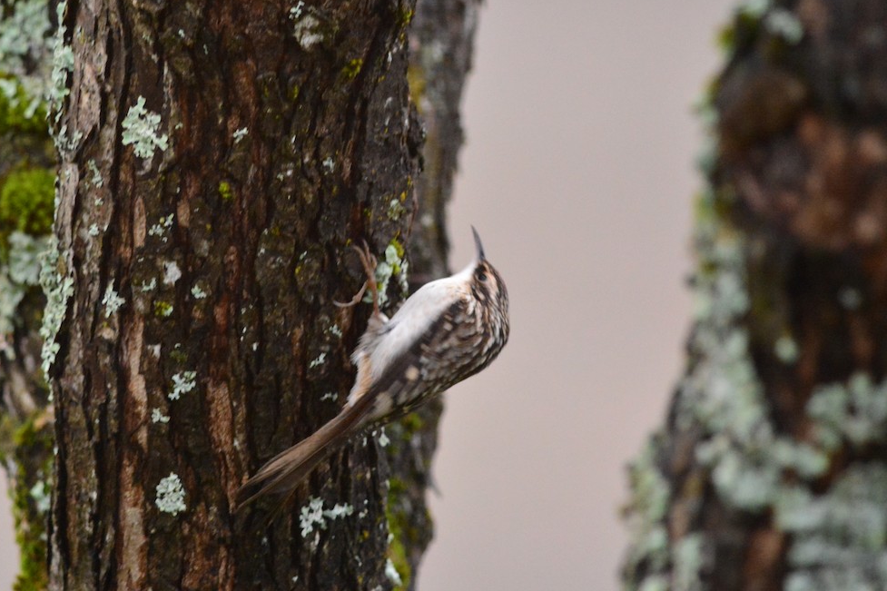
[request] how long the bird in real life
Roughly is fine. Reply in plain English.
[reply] Along its longest axis, the bird measures 12 cm.
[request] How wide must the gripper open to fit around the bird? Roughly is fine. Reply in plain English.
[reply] A grasp on the bird requires a jaw opening of about 4 cm.
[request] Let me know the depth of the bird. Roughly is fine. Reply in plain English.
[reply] In camera coordinates, the bird has a depth of 50 cm.
